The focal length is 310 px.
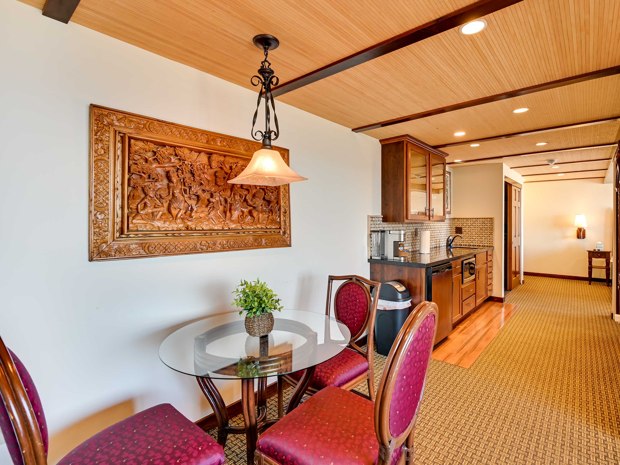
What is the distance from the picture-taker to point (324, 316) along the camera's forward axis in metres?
2.19

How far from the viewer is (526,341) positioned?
3.53 metres

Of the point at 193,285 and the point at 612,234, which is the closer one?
the point at 193,285

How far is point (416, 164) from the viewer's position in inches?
150

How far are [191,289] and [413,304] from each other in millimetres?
2352

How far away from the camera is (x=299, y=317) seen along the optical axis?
217 cm

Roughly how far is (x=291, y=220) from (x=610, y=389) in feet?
9.85

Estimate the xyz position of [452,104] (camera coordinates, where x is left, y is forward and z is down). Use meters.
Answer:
(-1.23, 2.63, -1.10)

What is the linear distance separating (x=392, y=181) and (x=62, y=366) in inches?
130

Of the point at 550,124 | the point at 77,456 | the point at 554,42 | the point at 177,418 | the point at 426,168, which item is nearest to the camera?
the point at 77,456

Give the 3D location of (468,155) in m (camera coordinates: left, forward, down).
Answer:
(-2.42, 4.63, -1.17)

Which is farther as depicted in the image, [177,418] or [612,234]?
[612,234]

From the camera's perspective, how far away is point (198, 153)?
2.05m

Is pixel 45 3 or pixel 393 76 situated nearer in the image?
pixel 45 3

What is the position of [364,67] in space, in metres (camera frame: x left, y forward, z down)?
(-0.36, 2.01, -1.07)

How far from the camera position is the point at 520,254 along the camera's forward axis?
22.2 feet

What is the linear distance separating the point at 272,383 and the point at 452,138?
3.37 m

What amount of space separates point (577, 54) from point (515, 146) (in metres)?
2.47

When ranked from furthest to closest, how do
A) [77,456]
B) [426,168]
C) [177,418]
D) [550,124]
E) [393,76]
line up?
[426,168]
[550,124]
[393,76]
[177,418]
[77,456]

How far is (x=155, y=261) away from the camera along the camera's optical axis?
1.89m

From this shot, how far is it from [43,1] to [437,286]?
3678 mm

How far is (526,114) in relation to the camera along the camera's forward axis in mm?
2825

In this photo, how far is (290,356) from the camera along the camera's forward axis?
1530mm
